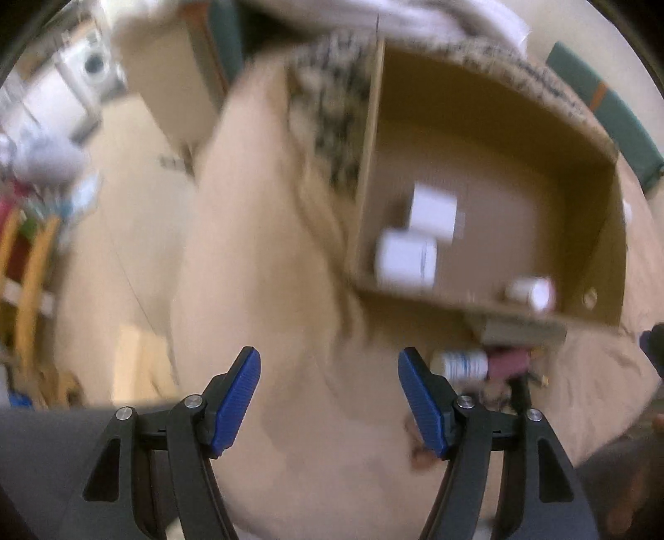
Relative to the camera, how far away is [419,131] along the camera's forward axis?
8.80 inches

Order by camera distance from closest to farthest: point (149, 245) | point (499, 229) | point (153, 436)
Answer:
point (153, 436)
point (499, 229)
point (149, 245)

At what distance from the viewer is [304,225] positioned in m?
0.232

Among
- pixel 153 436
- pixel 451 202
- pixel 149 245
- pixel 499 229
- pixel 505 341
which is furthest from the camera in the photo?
pixel 149 245

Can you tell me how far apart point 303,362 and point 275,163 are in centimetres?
20.8

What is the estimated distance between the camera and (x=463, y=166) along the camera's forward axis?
0.222m

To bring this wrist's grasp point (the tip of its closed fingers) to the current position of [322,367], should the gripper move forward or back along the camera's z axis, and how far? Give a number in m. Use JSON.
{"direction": "forward", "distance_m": 0.066}

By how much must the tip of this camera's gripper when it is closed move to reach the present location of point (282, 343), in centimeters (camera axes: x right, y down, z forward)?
(-3.8, 1.4, 7.2)

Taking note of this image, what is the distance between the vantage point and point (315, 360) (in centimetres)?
19.8

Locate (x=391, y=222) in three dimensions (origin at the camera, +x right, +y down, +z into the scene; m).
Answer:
(0.057, -0.055, 0.226)

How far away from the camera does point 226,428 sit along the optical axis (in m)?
0.070

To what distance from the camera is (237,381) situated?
0.088m

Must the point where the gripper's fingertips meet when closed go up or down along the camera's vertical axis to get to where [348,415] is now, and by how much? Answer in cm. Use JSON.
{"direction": "down", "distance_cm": 7.2}

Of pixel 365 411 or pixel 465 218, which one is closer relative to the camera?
pixel 365 411

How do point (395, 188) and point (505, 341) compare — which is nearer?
point (505, 341)

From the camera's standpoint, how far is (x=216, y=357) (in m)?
0.198

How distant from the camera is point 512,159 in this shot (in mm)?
218

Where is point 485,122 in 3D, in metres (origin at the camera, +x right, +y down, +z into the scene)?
(0.154, -0.158, 0.180)

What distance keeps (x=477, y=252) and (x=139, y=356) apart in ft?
2.375

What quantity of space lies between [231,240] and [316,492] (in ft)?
0.803

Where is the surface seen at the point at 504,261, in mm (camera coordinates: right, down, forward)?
(181, -22, 220)

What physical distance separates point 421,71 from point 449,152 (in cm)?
10.0

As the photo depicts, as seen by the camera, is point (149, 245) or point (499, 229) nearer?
point (499, 229)

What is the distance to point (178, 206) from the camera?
79.2cm

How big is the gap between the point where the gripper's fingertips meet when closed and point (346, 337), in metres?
0.075

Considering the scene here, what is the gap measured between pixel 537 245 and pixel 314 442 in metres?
0.305

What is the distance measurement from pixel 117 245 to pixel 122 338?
18.32 inches
